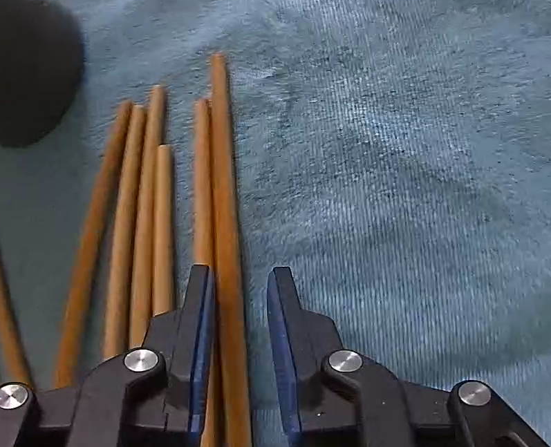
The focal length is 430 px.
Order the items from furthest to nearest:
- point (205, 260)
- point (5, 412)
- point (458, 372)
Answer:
point (205, 260)
point (458, 372)
point (5, 412)

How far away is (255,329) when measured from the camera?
0.442 ft

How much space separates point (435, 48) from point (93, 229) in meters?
0.138

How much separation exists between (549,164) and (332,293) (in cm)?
7.9

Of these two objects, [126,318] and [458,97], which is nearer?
[458,97]

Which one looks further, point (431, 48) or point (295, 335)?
point (431, 48)

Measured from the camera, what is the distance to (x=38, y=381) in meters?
0.162

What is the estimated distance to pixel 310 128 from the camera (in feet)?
0.435

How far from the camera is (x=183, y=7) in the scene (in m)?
0.149

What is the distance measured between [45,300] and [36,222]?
0.114ft

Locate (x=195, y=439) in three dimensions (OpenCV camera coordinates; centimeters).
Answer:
(-1.4, 4.2, 7.3)

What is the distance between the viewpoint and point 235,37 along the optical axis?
0.142m

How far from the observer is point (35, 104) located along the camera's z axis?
14.8 centimetres

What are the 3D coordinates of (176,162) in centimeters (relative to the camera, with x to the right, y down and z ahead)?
(-3.5, -2.1, 14.6)

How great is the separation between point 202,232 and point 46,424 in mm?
82

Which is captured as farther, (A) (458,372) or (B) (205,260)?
(B) (205,260)

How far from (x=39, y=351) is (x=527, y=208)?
19.5 centimetres

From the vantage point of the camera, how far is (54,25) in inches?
5.60

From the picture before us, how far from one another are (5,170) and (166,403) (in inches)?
6.17

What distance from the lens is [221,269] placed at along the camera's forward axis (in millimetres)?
135

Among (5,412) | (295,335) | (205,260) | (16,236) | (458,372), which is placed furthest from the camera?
(16,236)

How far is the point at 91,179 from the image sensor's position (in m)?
0.157

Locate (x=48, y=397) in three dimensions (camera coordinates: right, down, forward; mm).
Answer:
(-45, 37, 73)
